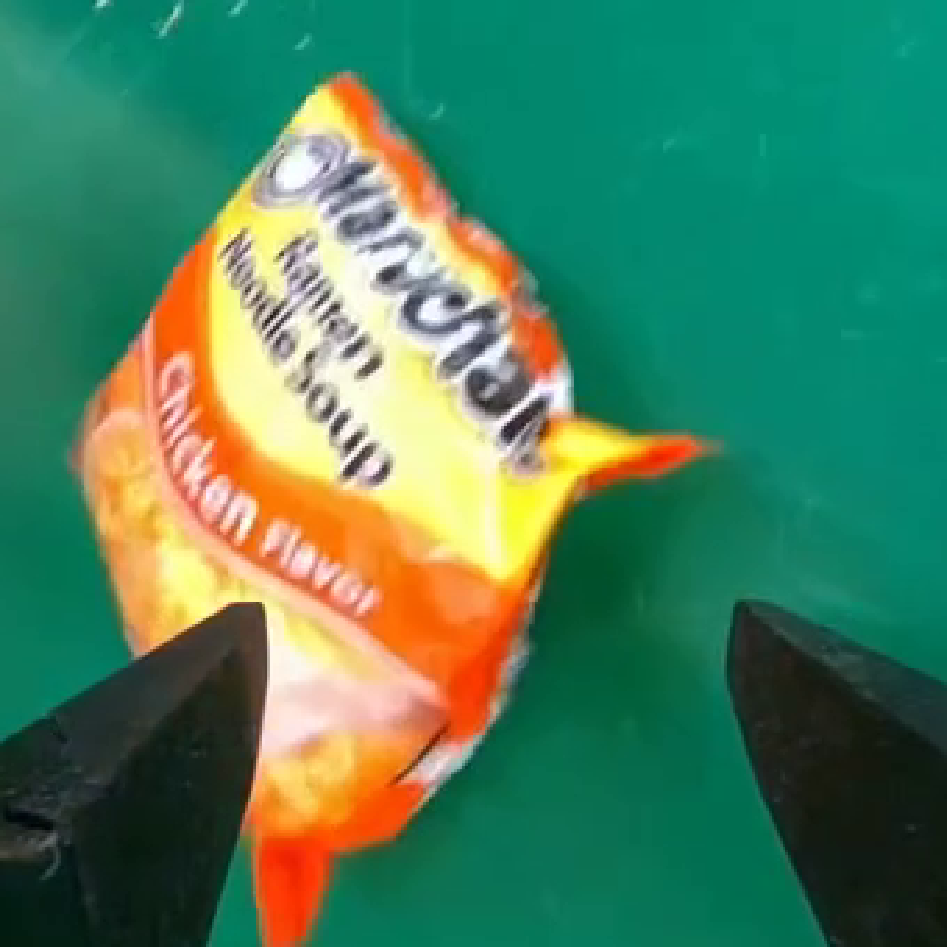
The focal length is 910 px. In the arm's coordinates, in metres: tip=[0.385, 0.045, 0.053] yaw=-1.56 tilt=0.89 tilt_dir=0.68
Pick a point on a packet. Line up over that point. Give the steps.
Packet: pixel (360, 544)
Spot straight below the gripper: (692, 689)
Gap right in the image: about -0.032 m
Gap up in the image: about 0.020 m
Image right, in the arm's axes = (cos(yaw), sin(yaw)) = (cos(-1.56), sin(-1.56)) = (0.011, -1.000)
Image up, in the arm's axes = (-sin(yaw), cos(yaw)) = (1.000, 0.011)
Move = gap right * image right + gap up * image up = -0.032 * (0.011, -1.000) + 0.020 * (1.000, 0.011) = (0.020, 0.032) m
New position = tip + move = (0.385, 0.045) + (0.020, 0.032) = (0.405, 0.077) m
Length of the move = sqrt(0.020^2 + 0.032^2) = 0.038 m
Lined up already (within 0.02 m)? 0.038 >= 0.02, so no
